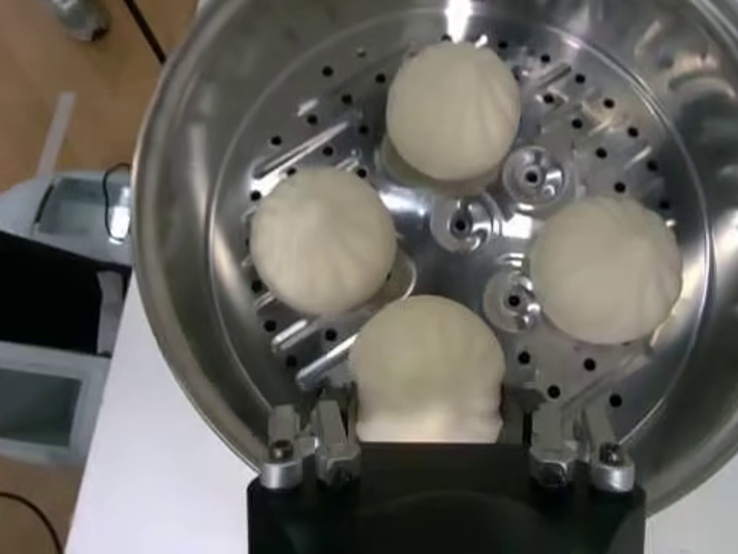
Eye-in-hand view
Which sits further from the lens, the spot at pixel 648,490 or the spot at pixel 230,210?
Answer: spot at pixel 230,210
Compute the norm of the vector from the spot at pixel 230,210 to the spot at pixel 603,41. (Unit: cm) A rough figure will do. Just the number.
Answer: 24
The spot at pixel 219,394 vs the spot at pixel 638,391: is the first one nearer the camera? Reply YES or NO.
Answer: YES
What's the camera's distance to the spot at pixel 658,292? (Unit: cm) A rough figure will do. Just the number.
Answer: 22
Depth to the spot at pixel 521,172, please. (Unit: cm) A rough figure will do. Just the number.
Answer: 28
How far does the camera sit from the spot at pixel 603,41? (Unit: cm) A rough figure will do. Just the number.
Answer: 28
